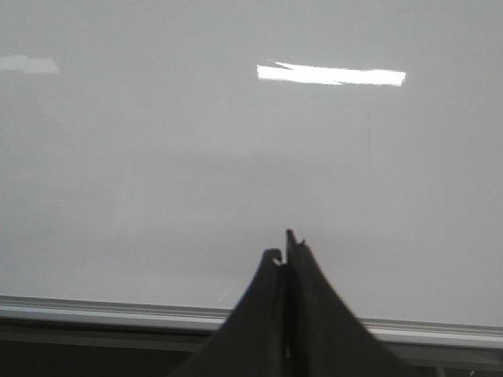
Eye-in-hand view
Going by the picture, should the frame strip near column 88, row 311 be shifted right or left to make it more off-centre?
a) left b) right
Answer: a) left
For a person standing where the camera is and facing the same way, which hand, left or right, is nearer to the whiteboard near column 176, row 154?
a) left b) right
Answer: a) left
